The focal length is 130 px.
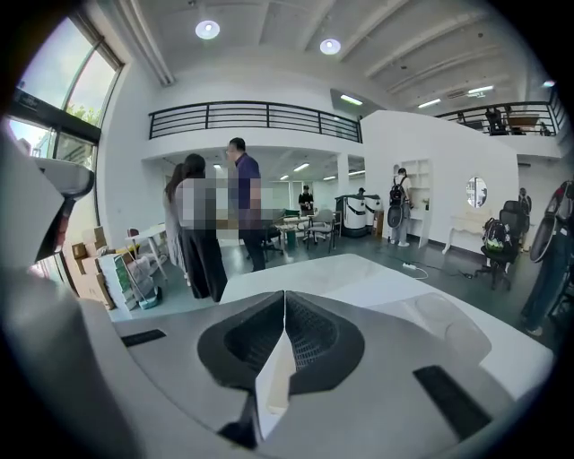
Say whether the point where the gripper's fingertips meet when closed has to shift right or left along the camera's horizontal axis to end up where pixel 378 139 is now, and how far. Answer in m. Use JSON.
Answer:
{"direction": "right", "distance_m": 2.671}

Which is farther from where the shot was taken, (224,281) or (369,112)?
(369,112)

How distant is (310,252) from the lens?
8.693 ft

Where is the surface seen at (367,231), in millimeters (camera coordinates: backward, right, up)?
(-3444, 2185, -104)

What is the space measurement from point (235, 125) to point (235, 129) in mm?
278

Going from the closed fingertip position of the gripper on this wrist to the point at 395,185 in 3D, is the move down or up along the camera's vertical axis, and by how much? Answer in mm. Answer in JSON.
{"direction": "up", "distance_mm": 1024}

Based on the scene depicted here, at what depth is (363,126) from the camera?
353.3cm

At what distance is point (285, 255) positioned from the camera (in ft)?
8.476

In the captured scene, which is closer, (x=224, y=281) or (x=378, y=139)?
(x=224, y=281)

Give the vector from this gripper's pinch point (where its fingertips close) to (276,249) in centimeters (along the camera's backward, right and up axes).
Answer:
(-261.6, -21.8, -38.6)

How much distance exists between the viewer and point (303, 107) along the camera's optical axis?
3.155 m

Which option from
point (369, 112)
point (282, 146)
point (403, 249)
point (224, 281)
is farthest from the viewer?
point (369, 112)

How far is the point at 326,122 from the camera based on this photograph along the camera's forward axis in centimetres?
352.2

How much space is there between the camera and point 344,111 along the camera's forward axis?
4860 mm

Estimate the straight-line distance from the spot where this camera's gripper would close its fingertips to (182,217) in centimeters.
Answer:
134.7

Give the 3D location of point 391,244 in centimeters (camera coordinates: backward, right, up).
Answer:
(-262.4, 232.6, -36.7)

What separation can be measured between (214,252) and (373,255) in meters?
2.496

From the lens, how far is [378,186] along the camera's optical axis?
3.515 metres

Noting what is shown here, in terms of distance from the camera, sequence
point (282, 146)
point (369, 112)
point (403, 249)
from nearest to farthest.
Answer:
point (403, 249), point (282, 146), point (369, 112)

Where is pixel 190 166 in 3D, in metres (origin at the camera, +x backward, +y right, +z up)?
(-1.043, -0.900, 0.572)

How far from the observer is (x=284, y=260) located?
2.394m

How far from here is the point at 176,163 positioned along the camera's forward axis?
3.498 m

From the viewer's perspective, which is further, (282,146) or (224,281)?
(282,146)

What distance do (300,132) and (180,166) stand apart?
3086mm

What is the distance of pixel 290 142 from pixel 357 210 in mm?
2443

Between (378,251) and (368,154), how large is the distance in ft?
10.364

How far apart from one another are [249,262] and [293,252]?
88.1 centimetres
